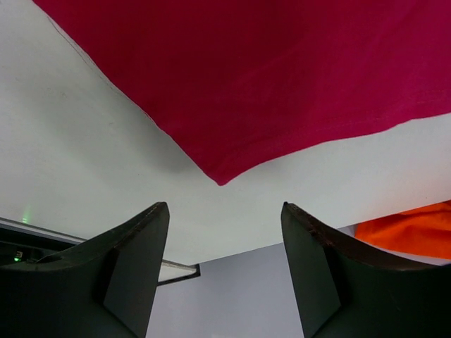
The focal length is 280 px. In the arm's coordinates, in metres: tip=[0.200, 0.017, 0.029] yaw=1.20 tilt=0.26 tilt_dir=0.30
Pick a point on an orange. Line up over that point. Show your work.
Orange: at (409, 229)
Where the gripper would land: (217, 173)
Gap right in the picture ~ 0.251 m
Gap up in the picture ~ -0.225 m
Picture right, in the arm's axes = (cos(yaw), sin(yaw)) = (cos(1.20), sin(1.20)) = (0.362, 0.932)
Picture up, in the arm's axes = (-sin(yaw), cos(yaw)) = (-0.932, 0.362)
Move = gap right * picture right + gap up * picture up = 0.251 * (0.362, 0.932) + (-0.225) * (-0.932, 0.362) = (0.301, 0.152) m
Goal = tip + move = (0.200, 0.017) + (0.301, 0.152) = (0.501, 0.169) m
Length of the move = sqrt(0.301**2 + 0.152**2) = 0.337 m
Lined up before moving (within 0.02 m)? 0.337 >= 0.02, so no
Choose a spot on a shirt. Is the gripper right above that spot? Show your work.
Shirt: at (268, 77)
Where the gripper would land: (217, 173)
Gap right in the picture ~ 0.023 m
Gap up in the picture ~ 0.064 m
Picture right, in the arm's axes = (cos(yaw), sin(yaw)) = (cos(1.20), sin(1.20)) = (0.362, 0.932)
Picture up, in the arm's axes = (-sin(yaw), cos(yaw)) = (-0.932, 0.362)
Move = gap right * picture right + gap up * picture up = 0.023 * (0.362, 0.932) + 0.064 * (-0.932, 0.362) = (-0.051, 0.045) m
Goal = tip + move = (0.200, 0.017) + (-0.051, 0.045) = (0.149, 0.062) m
Length of the move = sqrt((-0.051)**2 + 0.045**2) = 0.068 m
Lined up (within 0.02 m)? 0.068 >= 0.02, so no
